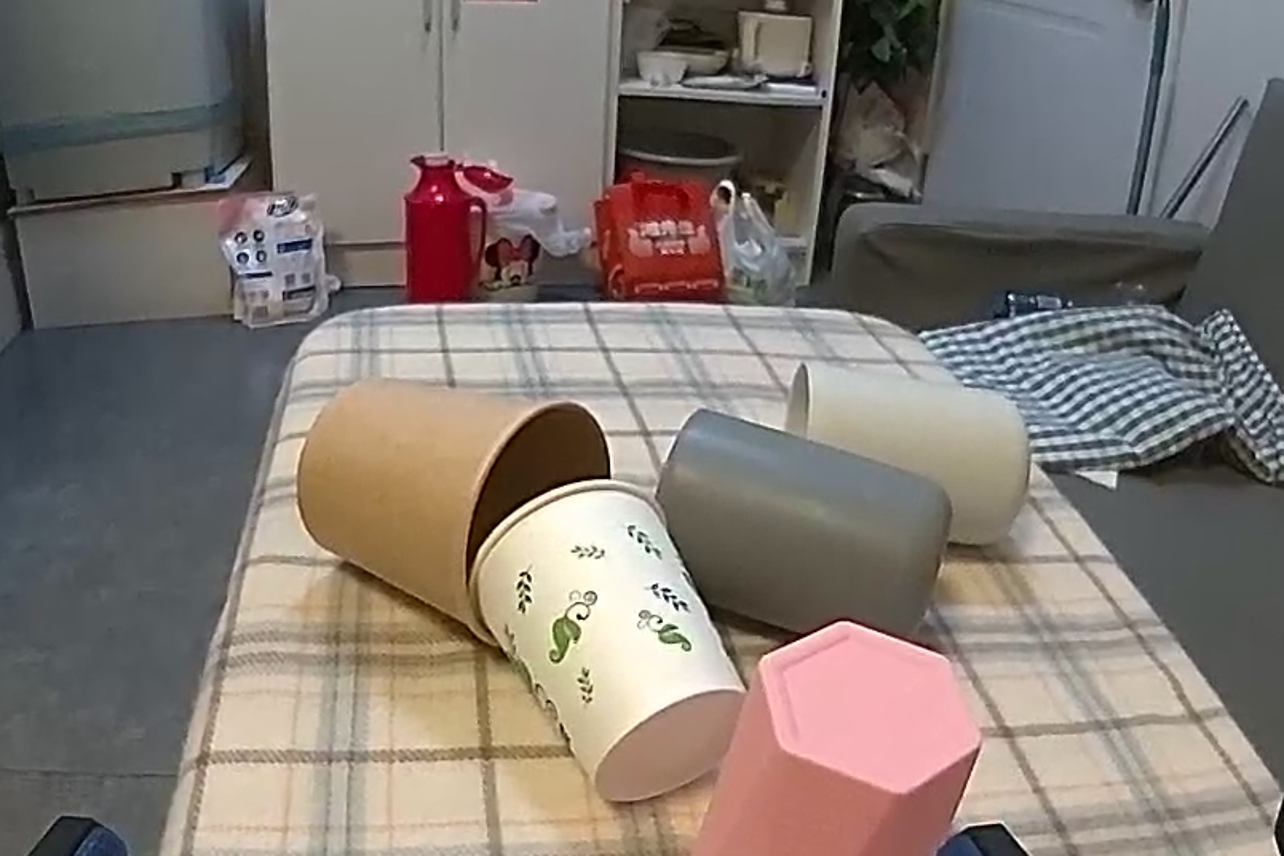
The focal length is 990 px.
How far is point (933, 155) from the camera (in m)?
2.058
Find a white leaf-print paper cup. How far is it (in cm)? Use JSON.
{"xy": [604, 641], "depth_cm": 27.9}
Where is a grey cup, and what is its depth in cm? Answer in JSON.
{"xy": [804, 521], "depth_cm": 32.9}
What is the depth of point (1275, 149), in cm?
89.9
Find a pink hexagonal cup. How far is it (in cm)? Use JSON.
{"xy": [816, 828], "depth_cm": 19.4}
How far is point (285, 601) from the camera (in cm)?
37.0
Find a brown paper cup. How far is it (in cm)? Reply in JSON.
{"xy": [441, 491], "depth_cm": 31.4}
